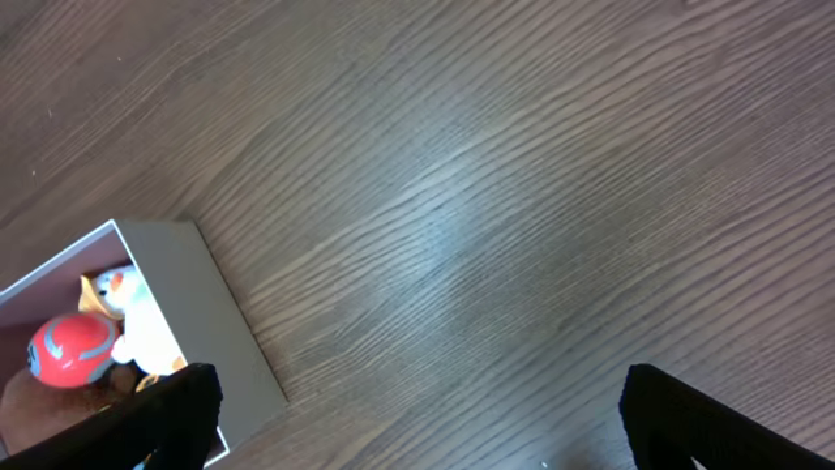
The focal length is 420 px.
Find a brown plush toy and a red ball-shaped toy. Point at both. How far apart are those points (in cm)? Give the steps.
Brown plush toy: pixel (42, 409), depth ~ 32.9 cm
Red ball-shaped toy: pixel (71, 345), depth ~ 32.1 cm
Gap in the image plane ~ 5.9 cm
Depth gap = 32.9 - 32.1 = 0.8 cm
Straight-line distance = sqrt(gap in the image plane**2 + depth gap**2) = sqrt(5.9**2 + 0.8**2) = 6.0 cm
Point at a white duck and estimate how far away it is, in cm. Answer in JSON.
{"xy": [146, 345], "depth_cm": 32.8}
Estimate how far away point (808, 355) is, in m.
0.316
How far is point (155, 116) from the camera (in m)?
0.410
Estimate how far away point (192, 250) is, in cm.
37.4
